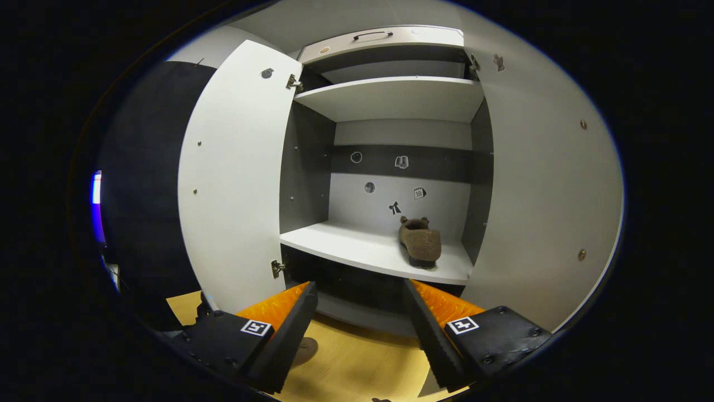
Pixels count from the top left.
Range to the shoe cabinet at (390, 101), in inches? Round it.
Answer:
Approx. 17 in
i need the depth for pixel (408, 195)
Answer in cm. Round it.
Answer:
Approx. 57 cm
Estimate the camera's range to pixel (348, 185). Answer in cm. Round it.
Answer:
Approx. 65 cm
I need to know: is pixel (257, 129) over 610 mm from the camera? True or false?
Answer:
False
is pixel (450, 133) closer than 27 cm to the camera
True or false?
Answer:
False
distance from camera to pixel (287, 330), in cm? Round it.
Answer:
Approx. 7 cm
